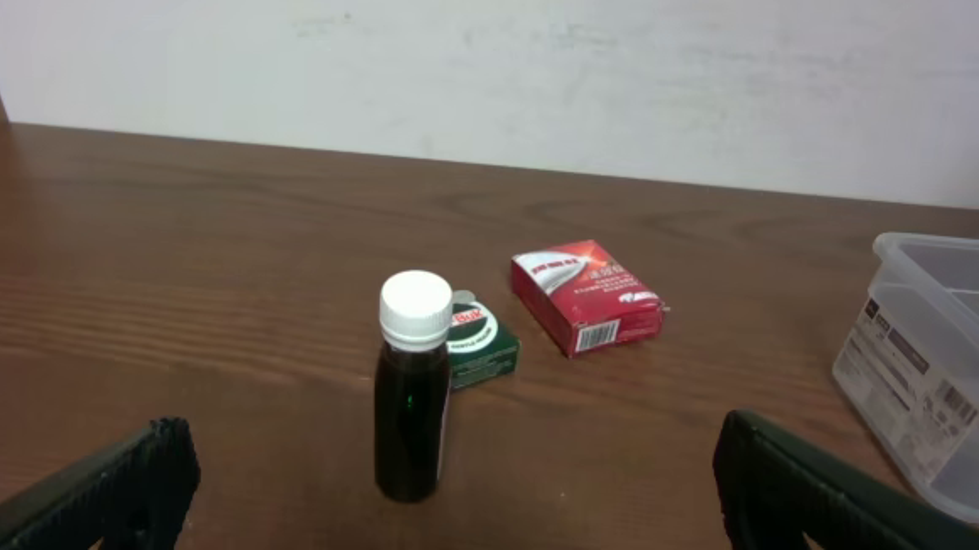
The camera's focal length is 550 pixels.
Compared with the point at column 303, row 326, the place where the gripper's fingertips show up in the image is lower.
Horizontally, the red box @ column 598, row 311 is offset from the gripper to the right.
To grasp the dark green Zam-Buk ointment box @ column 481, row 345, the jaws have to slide right.
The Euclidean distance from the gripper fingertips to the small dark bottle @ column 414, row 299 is 4.7 inches.
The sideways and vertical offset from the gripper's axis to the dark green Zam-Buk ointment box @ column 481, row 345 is 0.9 inches right and 4.8 inches down.
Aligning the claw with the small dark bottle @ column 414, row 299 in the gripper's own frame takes 0.4 inches left and 1.6 inches down.
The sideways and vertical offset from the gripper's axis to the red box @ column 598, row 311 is 3.9 inches right and 4.6 inches down.
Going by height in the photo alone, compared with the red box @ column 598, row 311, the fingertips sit lower.
